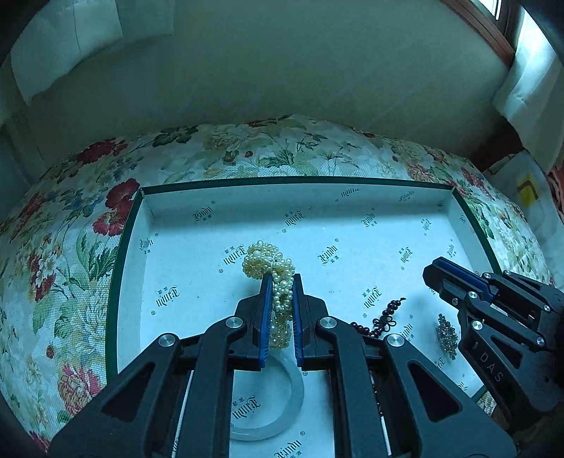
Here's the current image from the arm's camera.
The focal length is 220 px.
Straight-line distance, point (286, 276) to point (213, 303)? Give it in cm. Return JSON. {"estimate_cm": 5.6}
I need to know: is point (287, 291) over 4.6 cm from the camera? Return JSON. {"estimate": true}
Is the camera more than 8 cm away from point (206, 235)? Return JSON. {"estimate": true}
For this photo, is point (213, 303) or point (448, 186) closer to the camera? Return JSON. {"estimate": "point (213, 303)"}
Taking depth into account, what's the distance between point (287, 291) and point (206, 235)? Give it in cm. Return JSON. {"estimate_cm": 8.5}
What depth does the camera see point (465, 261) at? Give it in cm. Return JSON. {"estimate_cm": 17.8}
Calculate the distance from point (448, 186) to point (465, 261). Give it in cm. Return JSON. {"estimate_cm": 9.0}
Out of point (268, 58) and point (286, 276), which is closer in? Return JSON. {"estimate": "point (286, 276)"}
